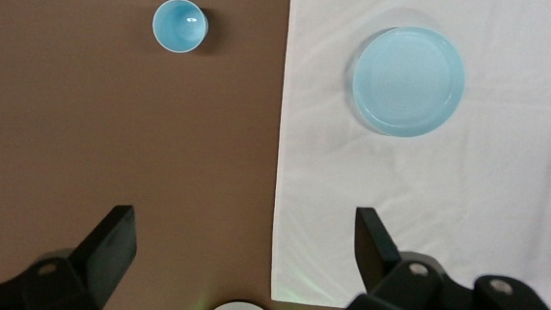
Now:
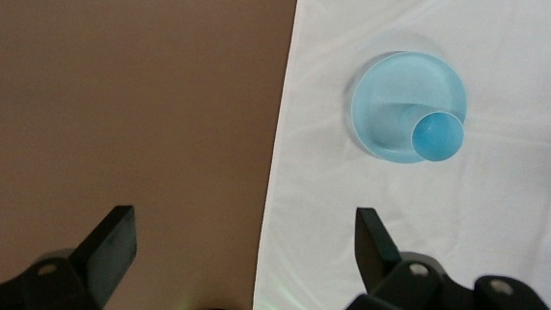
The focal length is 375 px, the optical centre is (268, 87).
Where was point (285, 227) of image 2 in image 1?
[297, 211]
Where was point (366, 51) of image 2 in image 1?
[362, 30]
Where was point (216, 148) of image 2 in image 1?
[223, 138]
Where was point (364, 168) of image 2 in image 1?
[370, 146]
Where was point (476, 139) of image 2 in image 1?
[476, 108]
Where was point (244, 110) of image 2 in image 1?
[247, 98]
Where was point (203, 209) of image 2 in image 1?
[214, 200]
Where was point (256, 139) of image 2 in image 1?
[261, 126]
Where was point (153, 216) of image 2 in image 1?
[165, 212]
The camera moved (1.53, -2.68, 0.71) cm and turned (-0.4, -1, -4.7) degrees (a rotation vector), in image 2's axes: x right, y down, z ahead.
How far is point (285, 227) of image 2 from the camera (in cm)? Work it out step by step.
In image 1: (297, 211)
Lens distortion: small
With the camera's turn undone = (297, 211) rotated by (0.4, 1, 4.7) degrees = (293, 210)
Shift in y = 210 - 227 = -17 px
Pixels from centre = 210 - 87 = 123 px
Depth = (focal length * move down - pixels from centre * move ahead) / shift = (375 * (-2.68) - 123 * 0.71) / (-17) = (-1005 - 87.33) / (-17) = -1092.33 / (-17) = 64.3 cm
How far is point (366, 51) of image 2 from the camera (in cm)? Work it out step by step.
In image 1: (362, 30)
Lens distortion: small
With the camera's turn undone = (362, 30) rotated by (0.4, 1, 4.7) degrees = (374, 35)
Shift in y = 35 - 51 = -16 px
Pixels from centre = 35 - 87 = -52 px
Depth = (focal length * move down - pixels from centre * move ahead) / shift = (375 * (-2.68) - (-52) * 0.71) / (-16) = (-1005 - (-36.92)) / (-16) = -968.08 / (-16) = 60.5 cm
